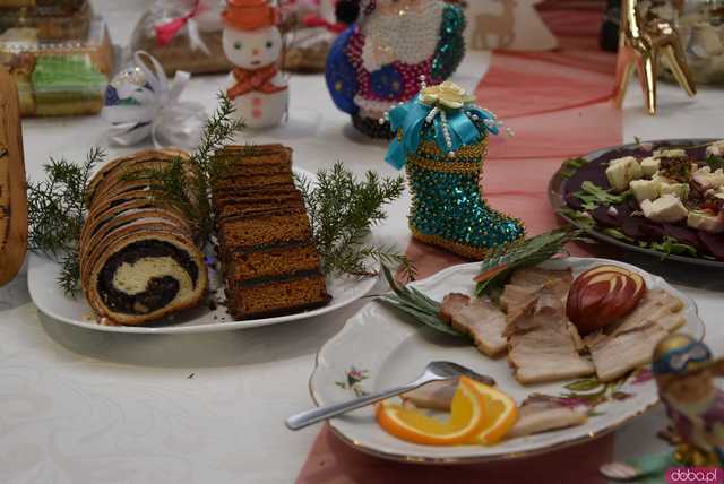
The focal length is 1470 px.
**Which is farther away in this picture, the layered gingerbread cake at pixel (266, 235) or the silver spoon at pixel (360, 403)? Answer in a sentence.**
That's the layered gingerbread cake.

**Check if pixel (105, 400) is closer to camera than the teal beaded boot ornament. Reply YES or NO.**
YES

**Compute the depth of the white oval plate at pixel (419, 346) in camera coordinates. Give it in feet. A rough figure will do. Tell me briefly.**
About 4 ft.

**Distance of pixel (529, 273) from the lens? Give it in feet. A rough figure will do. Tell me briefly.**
Looks like 4 ft.

